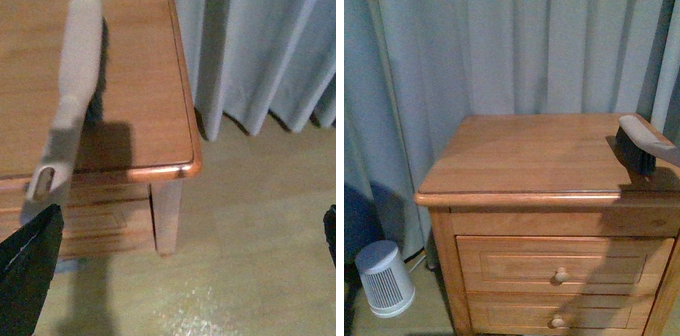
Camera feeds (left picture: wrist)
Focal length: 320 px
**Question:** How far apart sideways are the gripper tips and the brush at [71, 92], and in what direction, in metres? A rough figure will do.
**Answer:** 0.09 left

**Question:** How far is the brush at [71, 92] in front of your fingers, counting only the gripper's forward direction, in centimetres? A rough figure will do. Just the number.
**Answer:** 19

